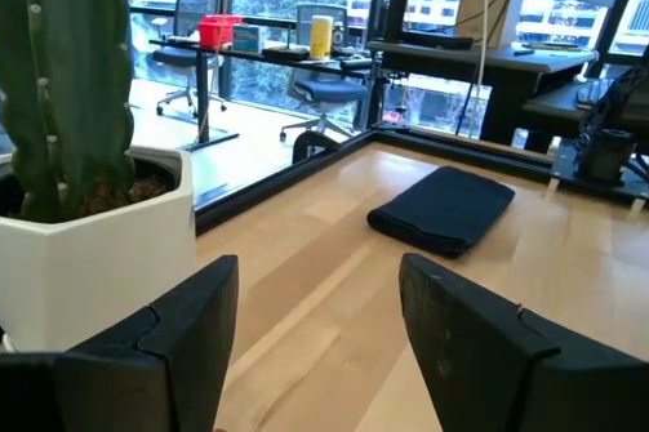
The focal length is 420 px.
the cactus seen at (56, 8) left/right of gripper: left
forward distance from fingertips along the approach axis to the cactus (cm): 11.3
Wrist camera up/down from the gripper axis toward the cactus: up
